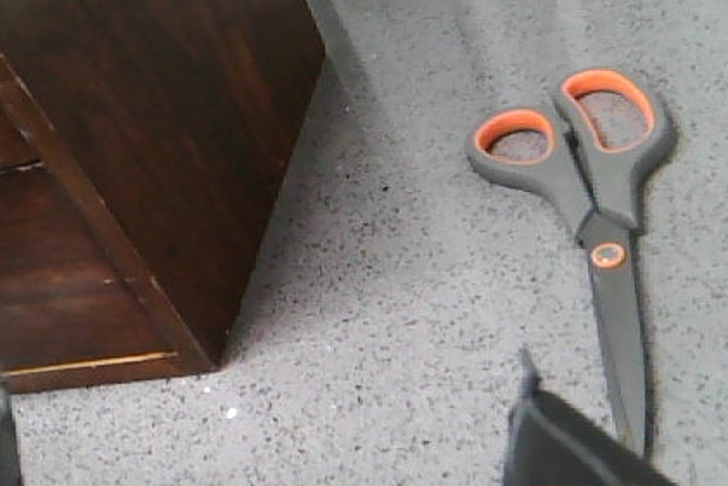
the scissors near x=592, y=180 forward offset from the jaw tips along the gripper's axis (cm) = 21.3
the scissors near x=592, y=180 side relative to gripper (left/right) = right
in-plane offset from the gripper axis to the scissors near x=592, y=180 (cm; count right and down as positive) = 13.0, 2.9
